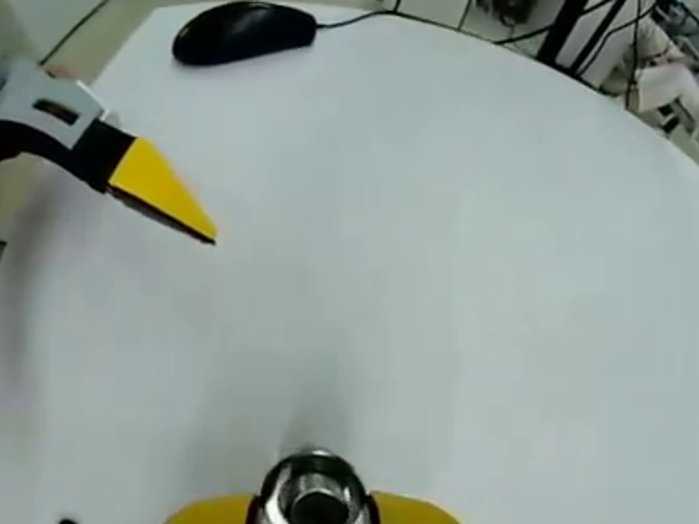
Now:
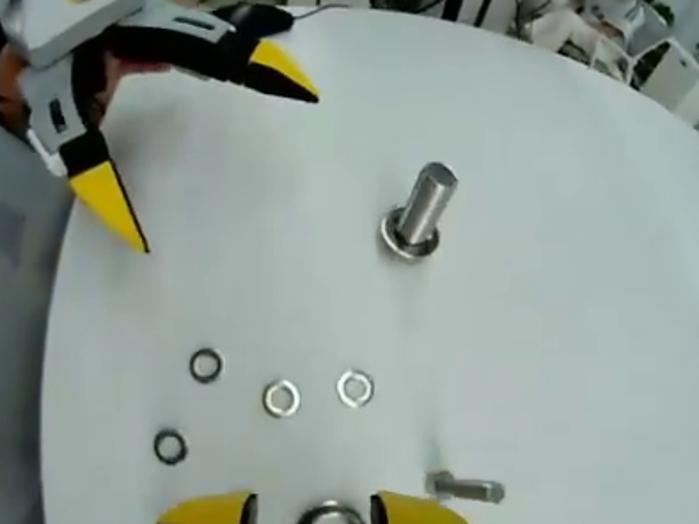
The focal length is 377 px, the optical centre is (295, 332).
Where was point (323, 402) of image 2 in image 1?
out of view
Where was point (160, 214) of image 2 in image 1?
[51, 347]
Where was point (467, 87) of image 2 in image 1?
[534, 195]
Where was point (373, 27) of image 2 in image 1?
[432, 59]
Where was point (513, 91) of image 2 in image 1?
[600, 208]
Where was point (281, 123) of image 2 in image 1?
[218, 232]
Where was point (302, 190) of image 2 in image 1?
[203, 367]
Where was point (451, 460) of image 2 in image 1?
out of view
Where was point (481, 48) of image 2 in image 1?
[577, 122]
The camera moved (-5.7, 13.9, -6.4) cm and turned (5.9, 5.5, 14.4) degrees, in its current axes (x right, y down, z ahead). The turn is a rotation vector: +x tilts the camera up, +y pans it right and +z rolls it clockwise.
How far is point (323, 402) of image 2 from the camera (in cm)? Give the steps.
In image 1: out of view, so can't triangulate
Estimated depth: about 19.0 cm
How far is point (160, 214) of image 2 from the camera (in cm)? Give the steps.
In image 1: (51, 347)
Lens distortion: too large to triangulate
Estimated depth: about 22.6 cm
